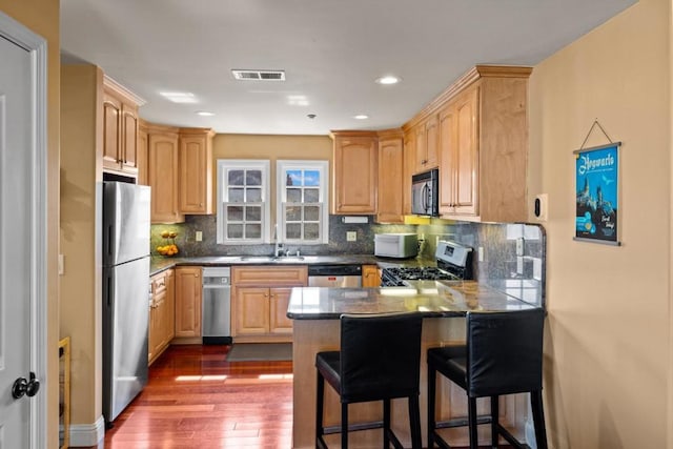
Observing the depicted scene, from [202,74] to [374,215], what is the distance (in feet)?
9.82

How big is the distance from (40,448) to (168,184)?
12.0 feet

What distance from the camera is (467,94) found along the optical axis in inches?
117

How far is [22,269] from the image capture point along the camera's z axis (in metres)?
1.48

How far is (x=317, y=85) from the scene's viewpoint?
123 inches

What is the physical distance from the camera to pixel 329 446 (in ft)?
8.64

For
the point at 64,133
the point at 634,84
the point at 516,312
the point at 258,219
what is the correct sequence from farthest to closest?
1. the point at 258,219
2. the point at 64,133
3. the point at 516,312
4. the point at 634,84

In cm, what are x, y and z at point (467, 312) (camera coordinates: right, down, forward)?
(67, 45, 230)

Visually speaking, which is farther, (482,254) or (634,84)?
(482,254)

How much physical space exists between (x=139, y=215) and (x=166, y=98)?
95 centimetres

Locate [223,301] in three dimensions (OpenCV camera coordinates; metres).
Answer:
(-1.20, 0.82, 4.77)

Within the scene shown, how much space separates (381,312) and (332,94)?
1723 millimetres

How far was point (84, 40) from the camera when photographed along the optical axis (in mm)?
2311

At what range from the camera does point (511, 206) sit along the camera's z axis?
280cm

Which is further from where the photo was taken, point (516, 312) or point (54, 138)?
point (516, 312)

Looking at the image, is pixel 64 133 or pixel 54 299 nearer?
pixel 54 299

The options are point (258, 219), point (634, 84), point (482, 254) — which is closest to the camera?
point (634, 84)

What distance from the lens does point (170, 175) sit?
16.1 feet

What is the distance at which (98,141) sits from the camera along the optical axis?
2828 millimetres

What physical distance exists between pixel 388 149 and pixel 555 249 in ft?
9.25

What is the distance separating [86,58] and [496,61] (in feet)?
7.84

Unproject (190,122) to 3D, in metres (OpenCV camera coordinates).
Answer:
(-1.48, -1.04, 4.56)

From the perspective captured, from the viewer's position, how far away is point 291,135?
5367 mm
